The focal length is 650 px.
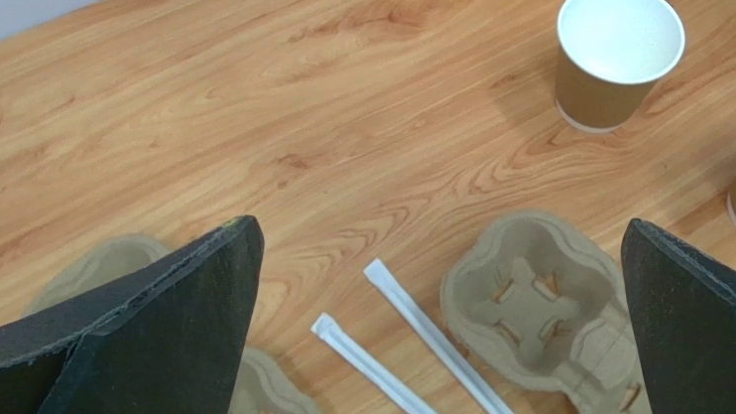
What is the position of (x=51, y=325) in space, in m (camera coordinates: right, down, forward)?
(-0.042, 0.016, 0.093)

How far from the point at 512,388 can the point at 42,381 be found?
0.386 m

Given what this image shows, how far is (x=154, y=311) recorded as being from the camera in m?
0.101

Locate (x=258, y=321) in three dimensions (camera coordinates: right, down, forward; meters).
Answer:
(-0.074, 0.078, 0.462)

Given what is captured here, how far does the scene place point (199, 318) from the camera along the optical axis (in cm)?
11.9

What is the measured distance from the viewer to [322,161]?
0.508 metres

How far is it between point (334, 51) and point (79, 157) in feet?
0.718

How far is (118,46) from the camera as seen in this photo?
57.6 centimetres

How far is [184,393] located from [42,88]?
52.8 cm

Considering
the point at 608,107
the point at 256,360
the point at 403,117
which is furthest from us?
the point at 403,117

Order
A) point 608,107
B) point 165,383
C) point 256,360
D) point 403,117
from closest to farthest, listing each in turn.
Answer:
point 165,383
point 256,360
point 608,107
point 403,117

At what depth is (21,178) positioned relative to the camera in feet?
1.740

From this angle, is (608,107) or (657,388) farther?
(608,107)

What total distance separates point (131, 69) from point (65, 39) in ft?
0.240

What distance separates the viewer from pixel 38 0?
57.6 cm

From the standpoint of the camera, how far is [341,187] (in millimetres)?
498

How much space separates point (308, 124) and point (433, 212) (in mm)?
127

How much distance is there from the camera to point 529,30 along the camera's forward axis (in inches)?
21.30

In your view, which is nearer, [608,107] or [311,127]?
[608,107]

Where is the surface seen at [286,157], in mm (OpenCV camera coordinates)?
(-62, -40, 514)

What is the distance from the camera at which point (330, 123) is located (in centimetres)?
52.1

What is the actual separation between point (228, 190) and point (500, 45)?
0.832ft

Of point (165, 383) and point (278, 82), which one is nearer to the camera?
point (165, 383)
